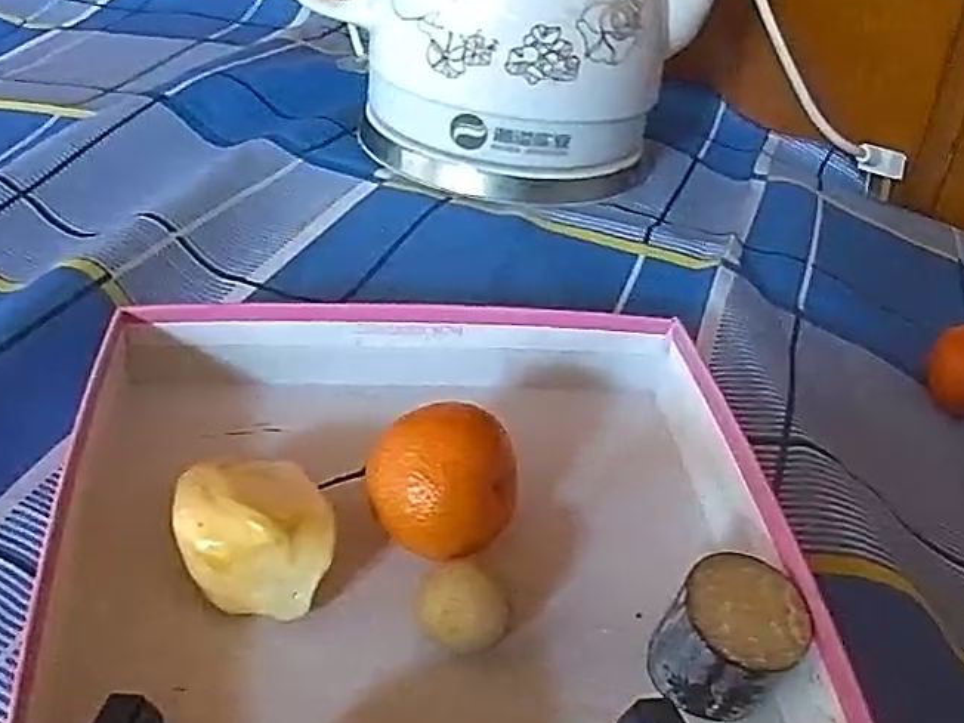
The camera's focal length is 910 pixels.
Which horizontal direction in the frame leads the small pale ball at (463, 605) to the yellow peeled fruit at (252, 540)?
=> left
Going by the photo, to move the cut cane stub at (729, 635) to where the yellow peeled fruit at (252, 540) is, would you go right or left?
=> left
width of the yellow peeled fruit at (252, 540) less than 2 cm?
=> No.
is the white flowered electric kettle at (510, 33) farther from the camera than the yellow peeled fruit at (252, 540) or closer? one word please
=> farther
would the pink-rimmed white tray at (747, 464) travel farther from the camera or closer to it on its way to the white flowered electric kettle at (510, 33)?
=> farther
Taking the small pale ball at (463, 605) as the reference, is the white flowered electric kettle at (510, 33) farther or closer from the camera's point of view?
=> farther
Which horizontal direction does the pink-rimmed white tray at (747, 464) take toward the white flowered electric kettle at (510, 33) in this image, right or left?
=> left
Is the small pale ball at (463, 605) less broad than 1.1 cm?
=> No.
